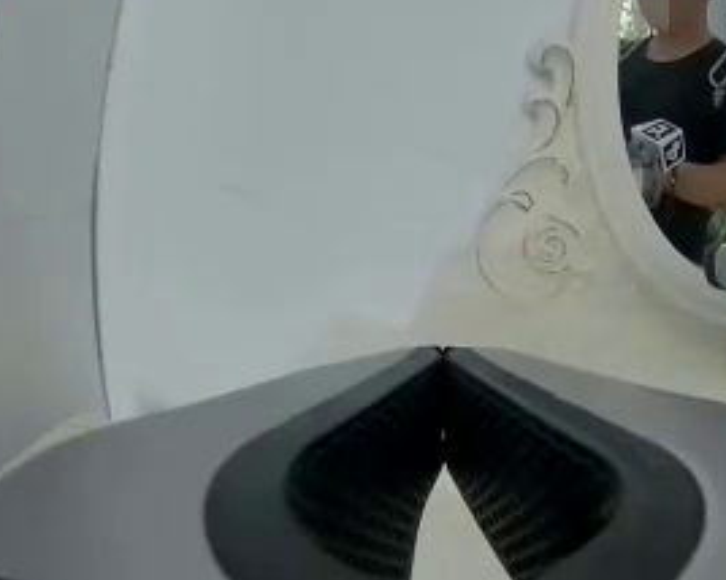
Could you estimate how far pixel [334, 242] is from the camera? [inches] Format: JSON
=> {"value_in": 23.6}
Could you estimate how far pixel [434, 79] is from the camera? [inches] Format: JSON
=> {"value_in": 17.9}
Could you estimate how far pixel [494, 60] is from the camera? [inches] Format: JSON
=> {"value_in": 16.3}
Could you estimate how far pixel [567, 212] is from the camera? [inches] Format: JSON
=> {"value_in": 16.7}
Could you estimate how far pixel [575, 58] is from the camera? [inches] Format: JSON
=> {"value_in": 13.6}
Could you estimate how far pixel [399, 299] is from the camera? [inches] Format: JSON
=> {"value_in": 23.1}
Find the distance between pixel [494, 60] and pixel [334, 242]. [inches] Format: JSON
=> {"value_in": 13.2}
